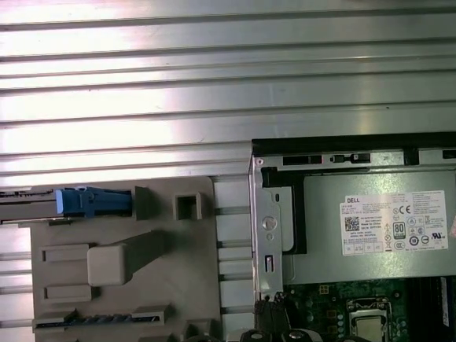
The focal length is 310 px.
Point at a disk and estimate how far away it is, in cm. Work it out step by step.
Pixel: (86, 200)
Edges: (94, 187), (94, 216)
Span in the image = 216 - 187 = 29 px
Actual span: about 2.4 cm
Distance from the camera = focal length * actual span / span in the image = 310 * 2.4 / 29 = 25.7 cm
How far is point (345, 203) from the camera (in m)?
0.220
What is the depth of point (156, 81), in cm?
37.8
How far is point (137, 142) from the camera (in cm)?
37.6
